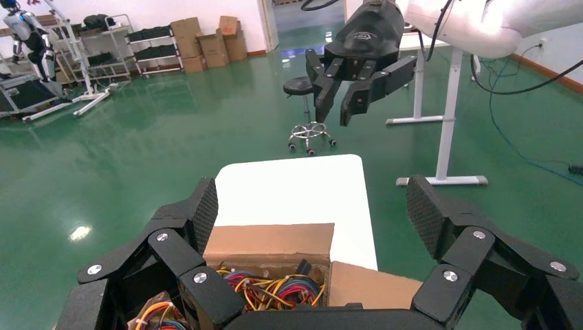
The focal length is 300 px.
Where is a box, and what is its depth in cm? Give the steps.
Position in the image: (195, 64)
Opposite edges: (184, 67), (205, 62)
Apparent size = sqrt((205 - 184)^2 + (67 - 62)^2) = 22 px
Physical size: about 39.7 cm
Distance from the camera = focal length * physical size / apparent size = 300 * 39.7 / 22 = 541.4 cm
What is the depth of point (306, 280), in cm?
34.2
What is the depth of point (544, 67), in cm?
346.3
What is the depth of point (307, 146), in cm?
257.7
